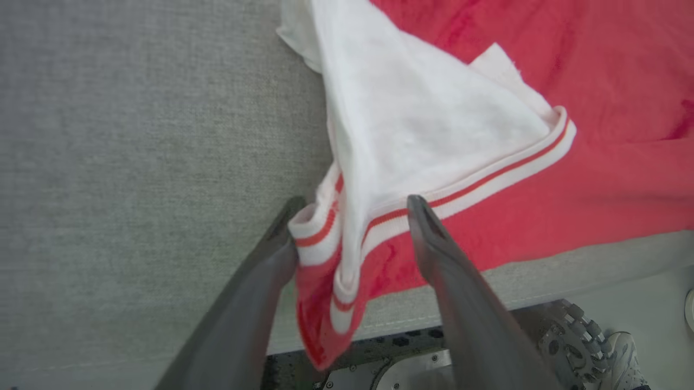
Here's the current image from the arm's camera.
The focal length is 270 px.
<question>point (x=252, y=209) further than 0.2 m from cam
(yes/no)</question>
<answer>no</answer>
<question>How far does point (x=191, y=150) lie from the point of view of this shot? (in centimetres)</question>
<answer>9.7</answer>
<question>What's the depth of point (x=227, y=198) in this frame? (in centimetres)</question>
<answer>10.3</answer>
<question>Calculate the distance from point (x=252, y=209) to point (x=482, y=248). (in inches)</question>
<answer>4.7</answer>
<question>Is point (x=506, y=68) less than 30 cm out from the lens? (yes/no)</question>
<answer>yes</answer>
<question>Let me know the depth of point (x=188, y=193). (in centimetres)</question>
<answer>9.9</answer>
